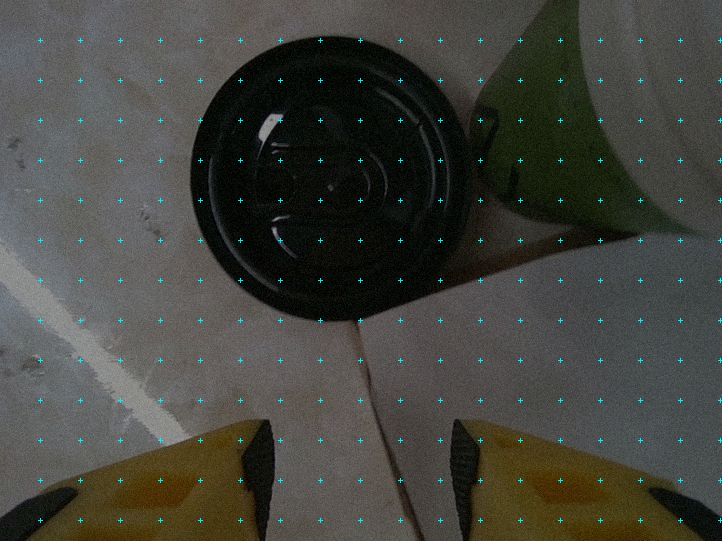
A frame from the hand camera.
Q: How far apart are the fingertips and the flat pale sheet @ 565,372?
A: That's about 137 millimeters.
